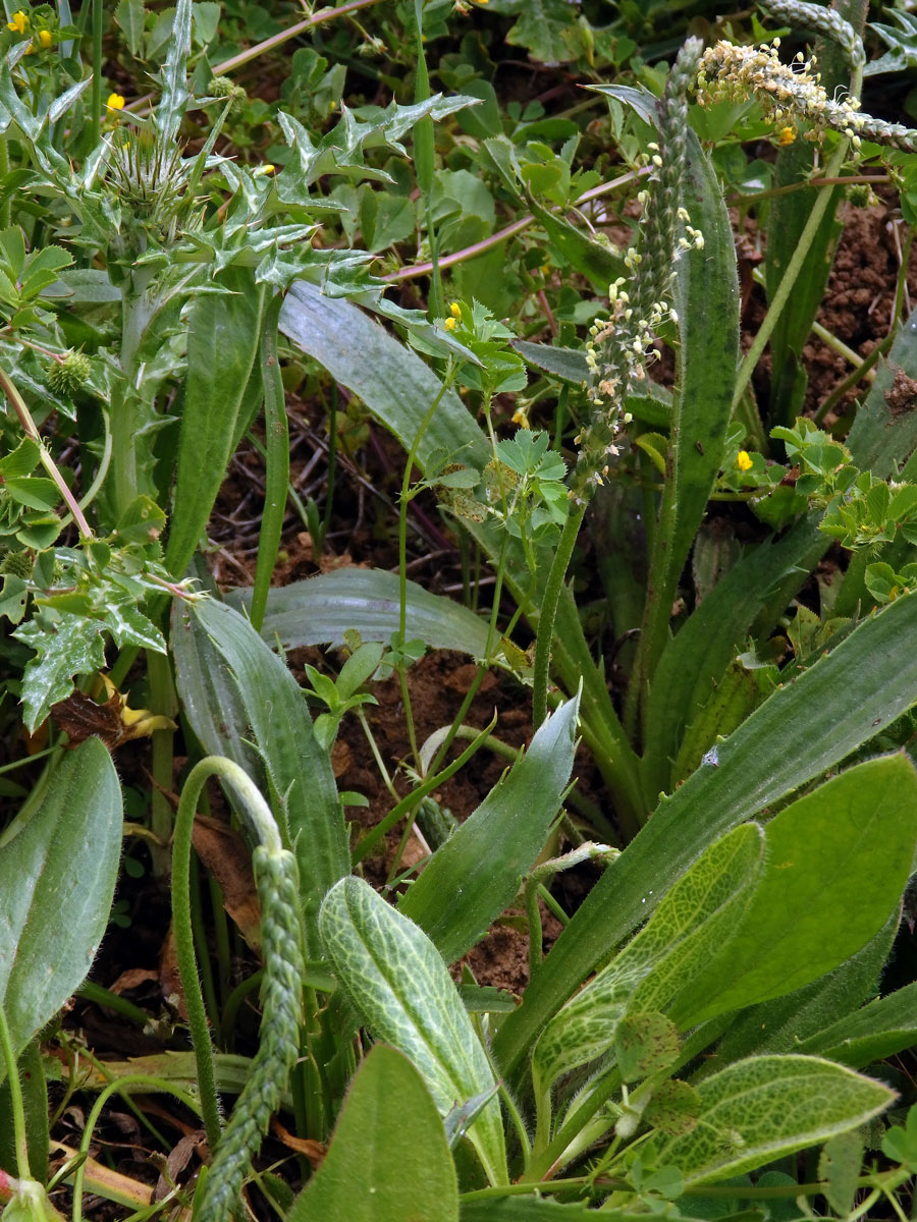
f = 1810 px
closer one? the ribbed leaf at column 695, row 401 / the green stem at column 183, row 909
the green stem

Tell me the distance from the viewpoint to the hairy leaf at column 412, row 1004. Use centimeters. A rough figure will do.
24 cm

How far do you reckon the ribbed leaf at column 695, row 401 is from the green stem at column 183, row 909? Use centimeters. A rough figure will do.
15 cm

